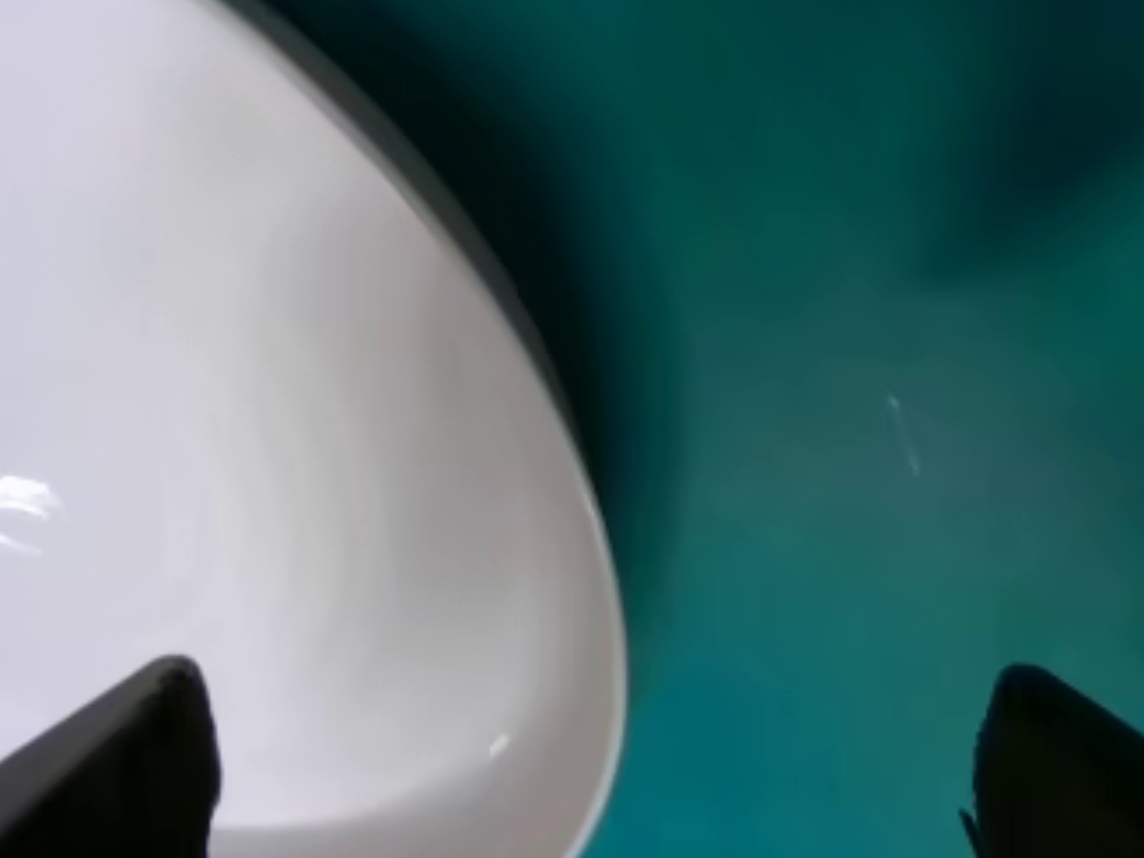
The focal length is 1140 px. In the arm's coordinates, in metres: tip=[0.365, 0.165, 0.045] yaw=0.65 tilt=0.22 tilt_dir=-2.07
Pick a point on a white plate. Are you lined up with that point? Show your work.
White plate: at (15, 386)
Spot straight below the gripper: (675, 402)
Error right in the picture ≈ -0.085 m
Error up in the picture ≈ -0.006 m
Picture right, in the arm's axes = (cos(yaw), sin(yaw)) = (cos(0.65), sin(0.65)) = (0.796, 0.605)
Picture up, in the arm's axes = (-sin(yaw), cos(yaw)) = (-0.605, 0.796)
Move = error right × picture right + error up × picture up = -0.085 × (0.796, 0.605) + (-0.006) × (-0.605, 0.796) = (-0.064, -0.056) m
Goal = tip + move = (0.365, 0.165) + (-0.064, -0.056) = (0.301, 0.109) m
Distance to move = √((-0.064)² + (-0.056)²) = 0.085 m
Lined up (within 0.02 m)? 0.085 ≥ 0.02, so no
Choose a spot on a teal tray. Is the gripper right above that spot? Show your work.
Teal tray: at (1026, 61)
Spot straight below the gripper: (675, 402)
Error right in the picture ≈ 0.032 m
Error up in the picture ≈ 0.044 m
Picture right, in the arm's axes = (cos(yaw), sin(yaw)) = (cos(0.65), sin(0.65)) = (0.796, 0.605)
Picture up, in the arm's axes = (-sin(yaw), cos(yaw)) = (-0.605, 0.796)
Move = error right × picture right + error up × picture up = 0.032 × (0.796, 0.605) + 0.044 × (-0.605, 0.796) = (-0.001, 0.054) m
Goal = tip + move = (0.365, 0.165) + (-0.001, 0.054) = (0.364, 0.219) m
Distance to move = √((-0.001)² + 0.054²) = 0.054 m
Lined up (within 0.02 m)? 0.054 ≥ 0.02, so no
